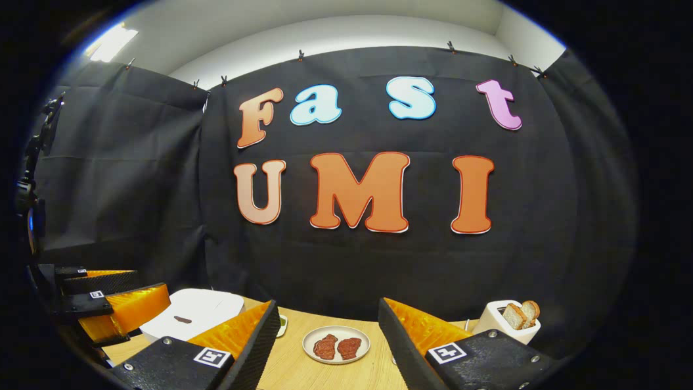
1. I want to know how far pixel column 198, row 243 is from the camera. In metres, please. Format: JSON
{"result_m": 0.954}
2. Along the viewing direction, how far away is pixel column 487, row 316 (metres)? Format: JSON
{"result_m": 0.397}
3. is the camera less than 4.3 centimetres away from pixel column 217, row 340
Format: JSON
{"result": false}
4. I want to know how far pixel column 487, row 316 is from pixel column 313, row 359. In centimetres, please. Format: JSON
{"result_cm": 50.4}
